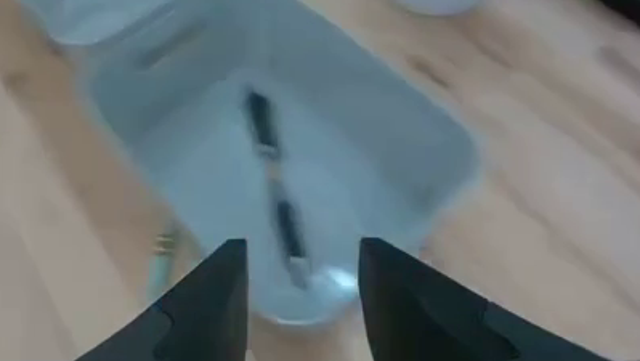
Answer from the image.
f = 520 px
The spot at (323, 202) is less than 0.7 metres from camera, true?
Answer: Yes.
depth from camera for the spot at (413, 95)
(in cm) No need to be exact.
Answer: 29 centimetres.
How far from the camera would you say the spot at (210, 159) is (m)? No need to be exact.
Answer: 0.35 metres.
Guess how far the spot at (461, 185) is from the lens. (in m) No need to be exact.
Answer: 0.27 metres.
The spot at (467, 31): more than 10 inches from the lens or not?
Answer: Yes.
